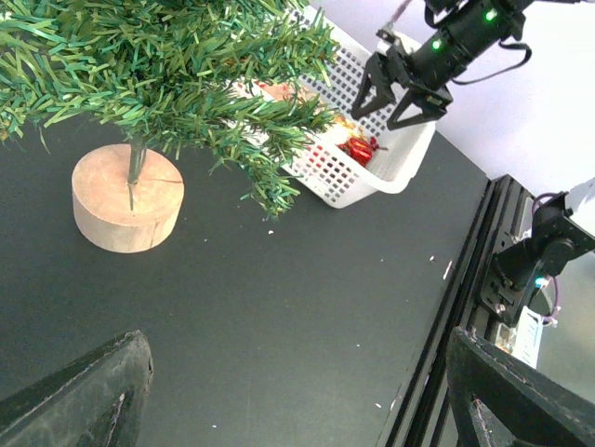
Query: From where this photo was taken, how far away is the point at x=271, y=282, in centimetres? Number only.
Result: 39.9
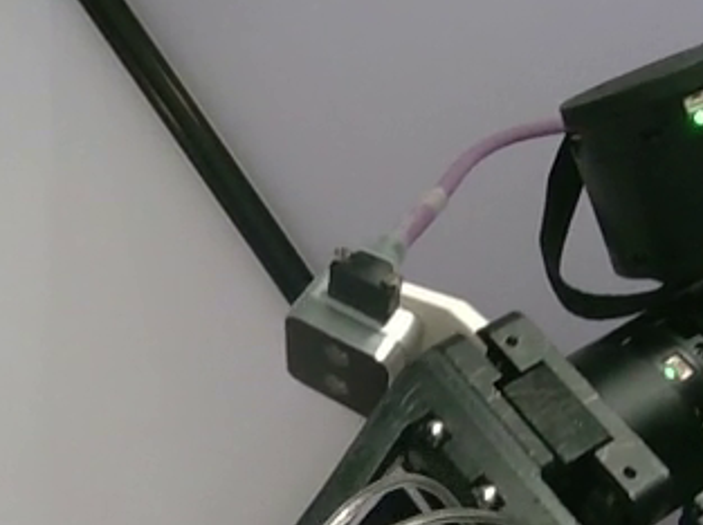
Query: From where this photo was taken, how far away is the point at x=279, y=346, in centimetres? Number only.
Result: 94.1
